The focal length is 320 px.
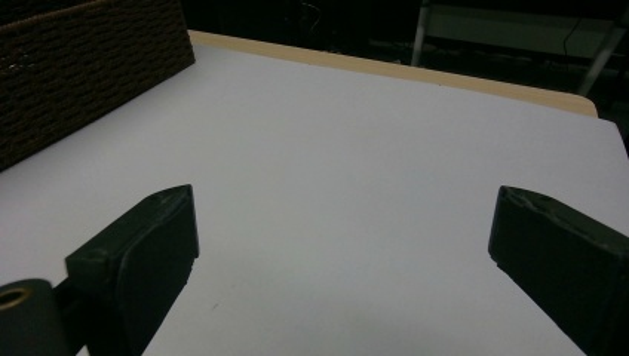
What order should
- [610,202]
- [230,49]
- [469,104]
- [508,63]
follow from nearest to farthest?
[610,202] < [469,104] < [230,49] < [508,63]

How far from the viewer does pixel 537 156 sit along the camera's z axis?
1.078 feet

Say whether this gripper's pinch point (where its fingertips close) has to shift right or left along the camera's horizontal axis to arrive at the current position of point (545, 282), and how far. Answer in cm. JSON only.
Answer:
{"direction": "right", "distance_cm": 4.6}

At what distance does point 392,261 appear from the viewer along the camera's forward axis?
250 millimetres

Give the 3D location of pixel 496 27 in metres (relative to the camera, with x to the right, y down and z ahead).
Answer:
(0.828, -0.684, 1.445)

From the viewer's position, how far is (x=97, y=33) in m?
0.382

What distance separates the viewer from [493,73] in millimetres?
1752

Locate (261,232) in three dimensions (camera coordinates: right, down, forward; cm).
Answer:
(-4.4, 4.6, 27.4)

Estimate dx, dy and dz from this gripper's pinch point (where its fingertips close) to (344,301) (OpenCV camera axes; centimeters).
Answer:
(1.3, 7.9, 11.6)

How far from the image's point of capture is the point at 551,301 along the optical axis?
0.075 m

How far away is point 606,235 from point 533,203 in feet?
0.051

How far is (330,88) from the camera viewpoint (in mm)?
447

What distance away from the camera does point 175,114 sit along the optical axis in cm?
41.5

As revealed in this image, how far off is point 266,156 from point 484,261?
226 mm

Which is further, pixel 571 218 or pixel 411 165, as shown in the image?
pixel 411 165

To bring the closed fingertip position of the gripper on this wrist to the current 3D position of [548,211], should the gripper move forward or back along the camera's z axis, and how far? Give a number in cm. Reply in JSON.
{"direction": "back", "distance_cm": 3.6}

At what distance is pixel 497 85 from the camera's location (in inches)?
18.54

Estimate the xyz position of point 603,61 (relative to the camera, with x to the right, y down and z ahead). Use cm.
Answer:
(120.0, -48.4, 132.5)

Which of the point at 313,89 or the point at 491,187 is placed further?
the point at 313,89

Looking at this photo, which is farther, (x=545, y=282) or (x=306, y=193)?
(x=306, y=193)

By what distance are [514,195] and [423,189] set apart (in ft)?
0.737

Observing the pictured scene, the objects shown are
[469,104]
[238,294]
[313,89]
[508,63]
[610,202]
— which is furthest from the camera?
[508,63]

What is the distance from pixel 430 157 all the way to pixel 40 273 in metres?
0.361

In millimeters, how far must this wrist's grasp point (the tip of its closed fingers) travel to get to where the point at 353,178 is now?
206

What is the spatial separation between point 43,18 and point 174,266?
406mm

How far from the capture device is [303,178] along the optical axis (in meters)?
0.319

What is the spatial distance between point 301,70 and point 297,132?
0.161 m
